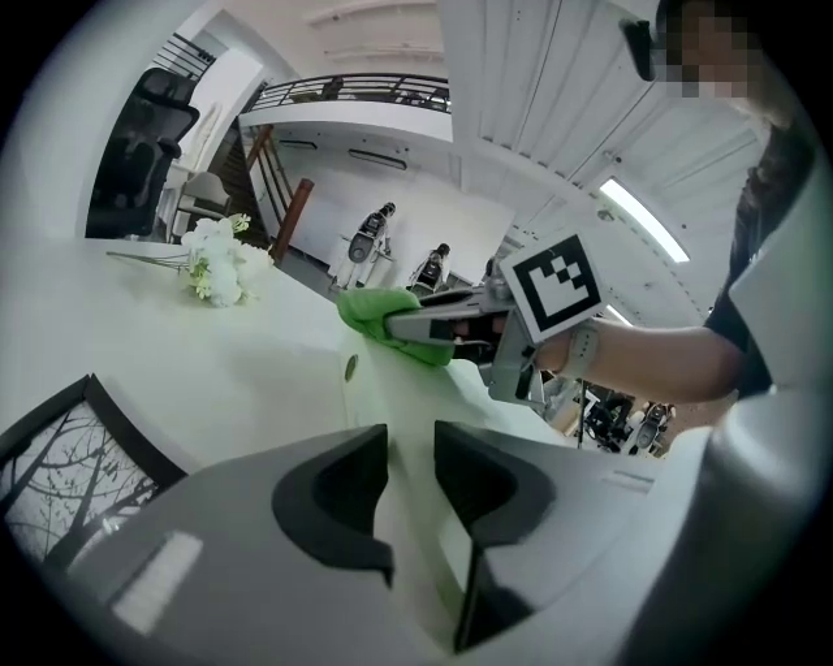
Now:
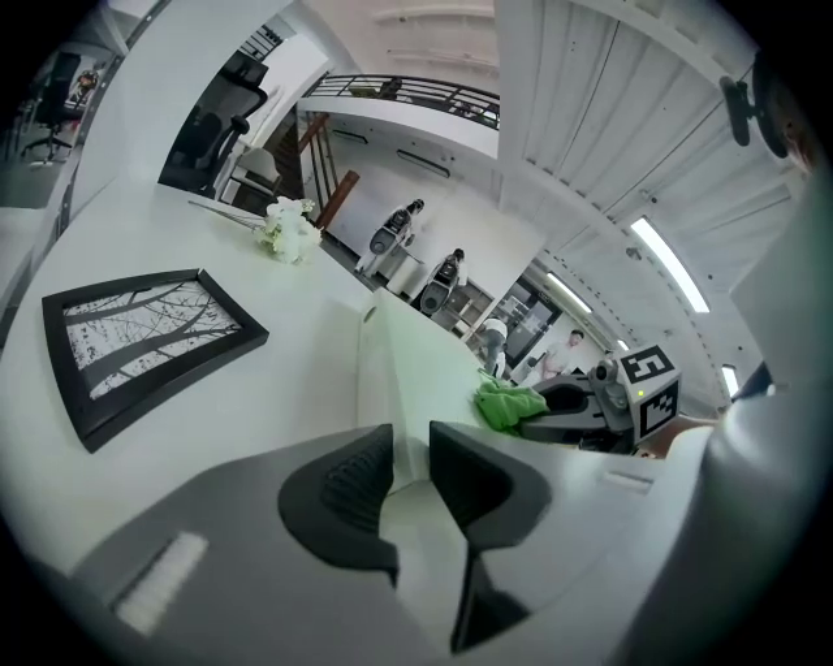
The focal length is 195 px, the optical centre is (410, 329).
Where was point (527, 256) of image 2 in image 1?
[499, 235]
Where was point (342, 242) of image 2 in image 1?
[308, 254]
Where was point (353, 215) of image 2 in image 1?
[314, 224]
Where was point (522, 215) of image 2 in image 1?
[486, 195]
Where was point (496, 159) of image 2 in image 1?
[452, 142]
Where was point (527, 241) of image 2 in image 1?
[497, 219]
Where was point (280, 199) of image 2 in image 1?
[200, 223]
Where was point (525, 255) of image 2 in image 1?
[496, 235]
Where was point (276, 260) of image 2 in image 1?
[212, 307]
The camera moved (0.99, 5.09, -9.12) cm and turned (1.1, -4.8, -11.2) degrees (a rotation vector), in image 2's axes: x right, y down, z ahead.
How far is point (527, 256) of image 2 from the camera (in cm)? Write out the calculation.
In image 1: (499, 235)
Lens distortion: too large to triangulate
Depth by eye ≈ 306.8 cm
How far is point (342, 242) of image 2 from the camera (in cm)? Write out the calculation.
In image 1: (308, 254)
Lens distortion: too large to triangulate
Depth by eye ≈ 388.7 cm
